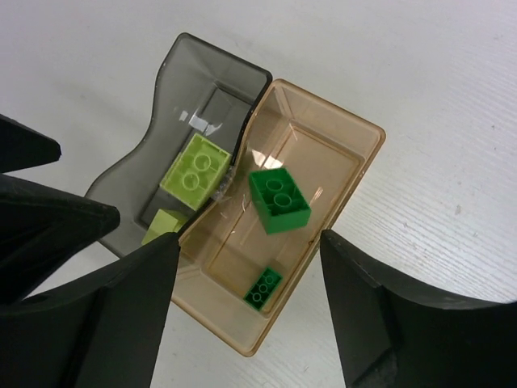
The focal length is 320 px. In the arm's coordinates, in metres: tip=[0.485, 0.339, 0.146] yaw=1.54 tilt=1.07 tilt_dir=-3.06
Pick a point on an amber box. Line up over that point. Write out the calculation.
Amber box: at (343, 158)
Spot straight below the gripper: (284, 245)
Gap right in the image ≈ 0.050 m
Gap up in the image ≈ 0.068 m
Image right, in the arm's axes = (cos(yaw), sin(yaw)) = (cos(1.54), sin(1.54)) = (0.031, 1.000)
Image up, in the arm's axes = (-sin(yaw), cos(yaw)) = (-1.000, 0.031)
Move = gap right × image right + gap up × image up = 0.050 × (0.031, 1.000) + 0.068 × (-1.000, 0.031) = (-0.066, 0.052) m
New position = tip + move = (0.485, 0.339) + (-0.066, 0.052) = (0.419, 0.391) m
Length of the move = √((-0.066)² + 0.052²) = 0.084 m
Already lined up (within 0.02 m)? 0.084 ≥ 0.02, so no
